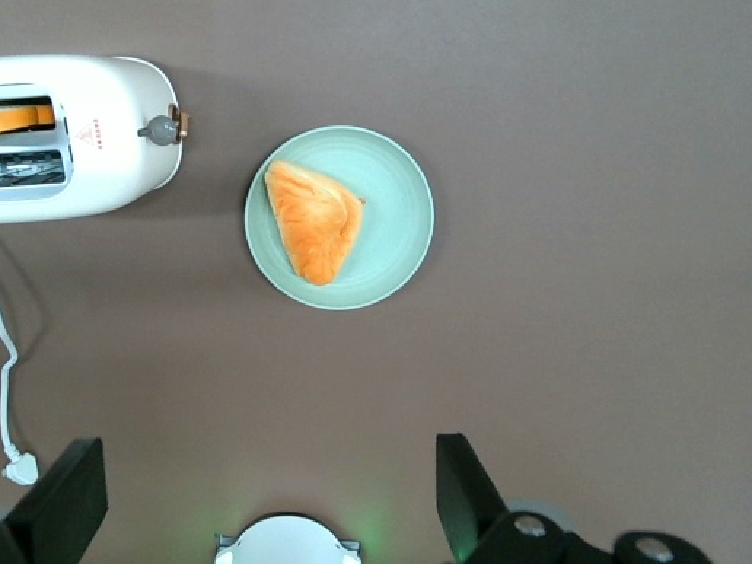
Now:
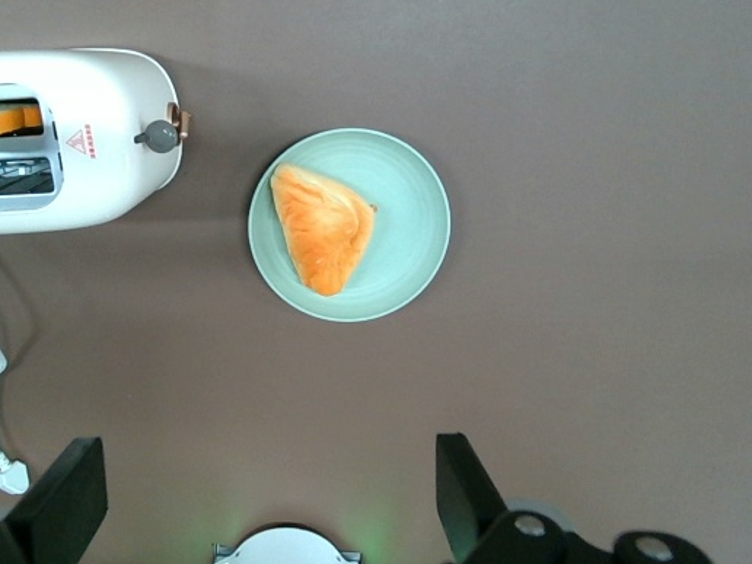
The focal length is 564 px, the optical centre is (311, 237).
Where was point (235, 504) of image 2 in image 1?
[236, 494]
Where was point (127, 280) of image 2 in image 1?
[131, 274]
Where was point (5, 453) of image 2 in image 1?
[15, 445]
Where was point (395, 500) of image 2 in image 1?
[391, 487]
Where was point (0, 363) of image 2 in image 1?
[12, 356]
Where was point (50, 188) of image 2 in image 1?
[61, 179]
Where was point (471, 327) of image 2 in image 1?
[458, 314]
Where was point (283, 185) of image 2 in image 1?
[276, 180]
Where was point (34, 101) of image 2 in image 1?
[47, 99]
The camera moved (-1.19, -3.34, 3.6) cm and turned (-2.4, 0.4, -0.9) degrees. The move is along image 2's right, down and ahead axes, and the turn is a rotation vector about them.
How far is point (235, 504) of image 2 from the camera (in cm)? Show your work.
In image 1: (236, 494)
Lens distortion: small
Corrected for the turn = (236, 494) rotated by (2.4, -0.4, 0.9) degrees = (230, 465)
Disparity in y = 465 - 504 = -39 px
Pixels from centre = 465 - 237 = 228 px
Depth = (focal length × move down - pixels from centre × move ahead) / disparity = (564 × (-3.34) - 228 × 3.6) / (-39) = (-1883.76 - 820.8) / (-39) = -2704.56 / (-39) = 69.3 cm
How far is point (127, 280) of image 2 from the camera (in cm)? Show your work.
In image 1: (131, 274)
Lens distortion: small
Corrected for the turn = (131, 274) rotated by (2.4, -0.4, 0.9) degrees = (127, 248)
Disparity in y = 248 - 280 = -32 px
Pixels from centre = 248 - 237 = 11 px
Depth = (focal length × move down - pixels from centre × move ahead) / disparity = (564 × (-3.34) - 11 × 3.6) / (-32) = (-1883.76 - 39.6) / (-32) = -1923.36 / (-32) = 60.1 cm
